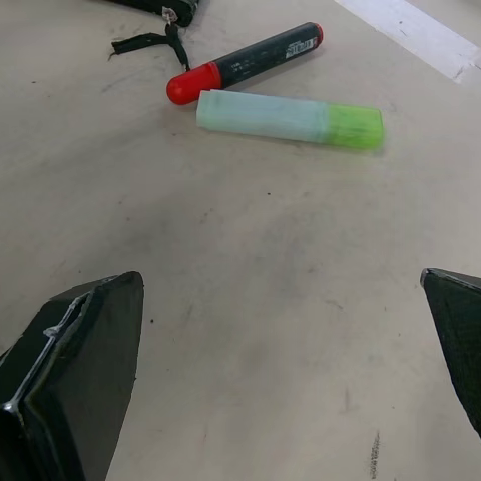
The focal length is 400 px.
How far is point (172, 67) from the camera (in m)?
0.237
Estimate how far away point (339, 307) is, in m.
0.180
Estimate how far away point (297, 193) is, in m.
0.206
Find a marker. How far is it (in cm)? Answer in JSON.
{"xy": [268, 54], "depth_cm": 23.2}
